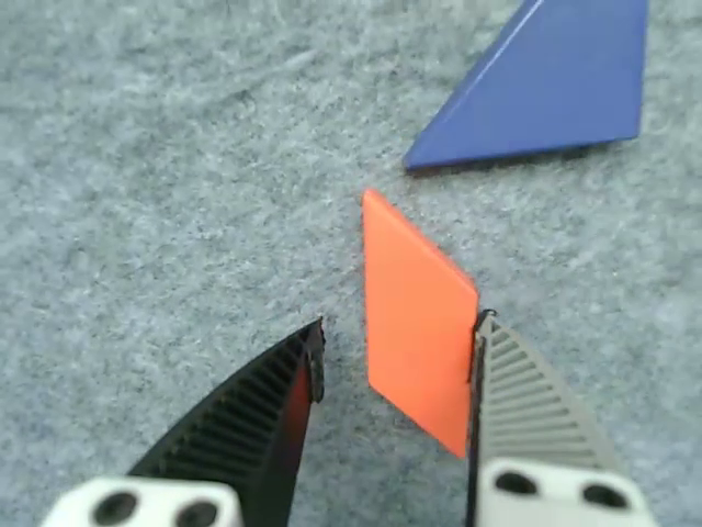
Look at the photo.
Q1. From where this photo was taken, how far away is the orange parallelogram seen at 421,318, in meters?
A1. Measured from the camera, the orange parallelogram seen at 421,318 is 0.114 meters away.

Q2. How far back from the lens is the purple-blue triangle seen at 547,88, in meters?
A2. From the lens, the purple-blue triangle seen at 547,88 is about 0.095 meters away.

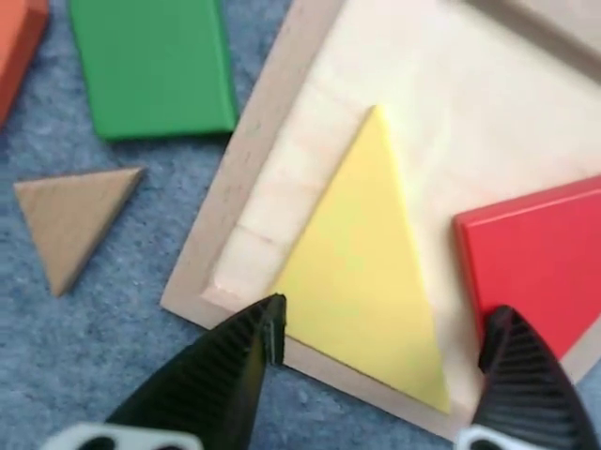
Q3. From where this photo was taken, how far away is the surface at 269,105, in meters?
A3. Measured from the camera, the surface at 269,105 is 0.102 meters away.

Q4. How far back from the lens is the surface at 304,349, in meters?
A4. From the lens, the surface at 304,349 is about 0.129 meters away.

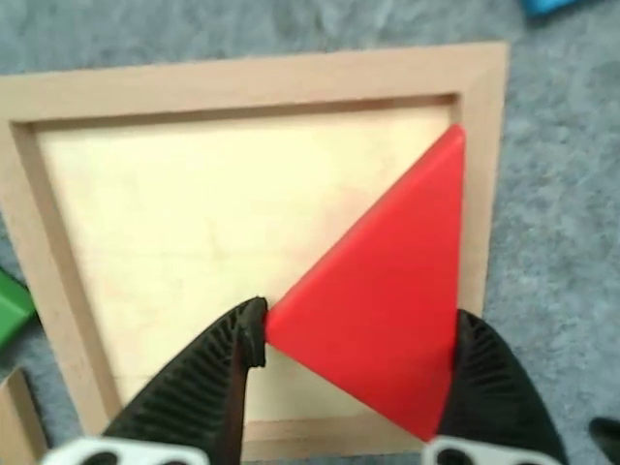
Q5. From where this photo was taken, how far away is the wooden tray seen at 243,76, in meters?
A5. Measured from the camera, the wooden tray seen at 243,76 is 0.097 meters away.

Q6. How far back from the lens is the surface at 369,301, in meters?
A6. From the lens, the surface at 369,301 is about 0.104 meters away.

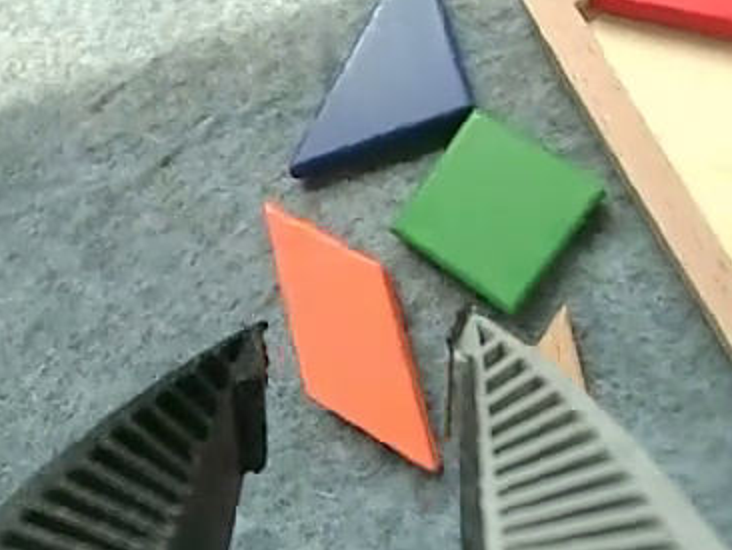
Q7. From where this photo was taken, how far away is the navy triangle seen at 387,69, in meters?
A7. Measured from the camera, the navy triangle seen at 387,69 is 0.215 meters away.

Q8. How far back from the lens is the orange parallelogram seen at 353,333, in meters?
A8. From the lens, the orange parallelogram seen at 353,333 is about 0.210 meters away.

